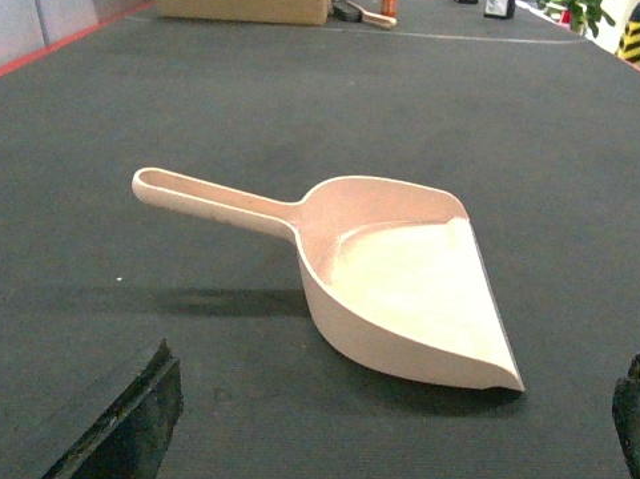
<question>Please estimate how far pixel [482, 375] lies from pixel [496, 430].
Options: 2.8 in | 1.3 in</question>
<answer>1.3 in</answer>
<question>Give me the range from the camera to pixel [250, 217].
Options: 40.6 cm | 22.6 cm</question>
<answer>40.6 cm</answer>
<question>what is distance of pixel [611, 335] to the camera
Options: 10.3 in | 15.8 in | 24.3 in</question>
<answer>15.8 in</answer>
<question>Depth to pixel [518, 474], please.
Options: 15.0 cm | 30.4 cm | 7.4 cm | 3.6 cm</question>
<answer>30.4 cm</answer>
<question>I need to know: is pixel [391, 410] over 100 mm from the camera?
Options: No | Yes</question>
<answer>Yes</answer>
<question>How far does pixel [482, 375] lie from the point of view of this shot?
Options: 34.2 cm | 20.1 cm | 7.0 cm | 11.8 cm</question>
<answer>34.2 cm</answer>
